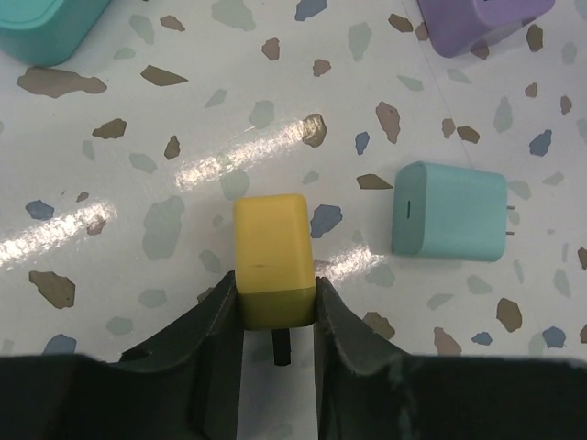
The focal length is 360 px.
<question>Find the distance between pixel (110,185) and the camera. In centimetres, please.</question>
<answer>It's roughly 14.4 centimeters from the lens.</answer>
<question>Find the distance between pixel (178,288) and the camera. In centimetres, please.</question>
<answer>It's roughly 14.8 centimeters from the lens.</answer>
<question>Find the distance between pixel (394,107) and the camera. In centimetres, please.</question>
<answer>It's roughly 17.7 centimeters from the lens.</answer>
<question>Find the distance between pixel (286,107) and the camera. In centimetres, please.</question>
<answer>It's roughly 16.3 centimeters from the lens.</answer>
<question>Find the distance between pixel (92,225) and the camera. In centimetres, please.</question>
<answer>It's roughly 14.2 centimeters from the lens.</answer>
